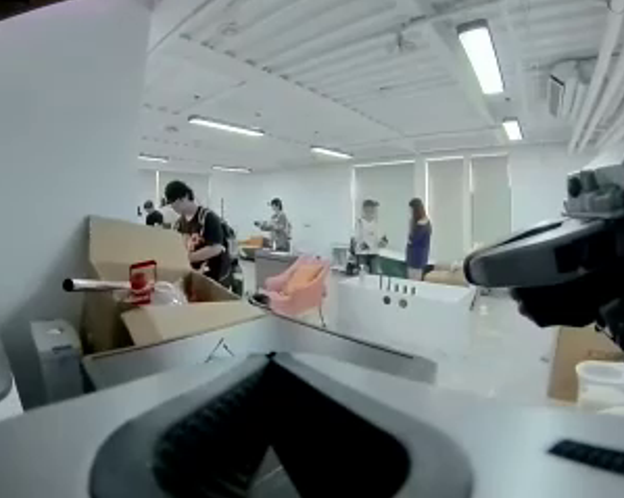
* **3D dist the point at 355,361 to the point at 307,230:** 211.1 inches
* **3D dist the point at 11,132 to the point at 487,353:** 176.0 inches
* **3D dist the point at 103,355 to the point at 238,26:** 100.1 inches
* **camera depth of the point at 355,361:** 28.9 inches
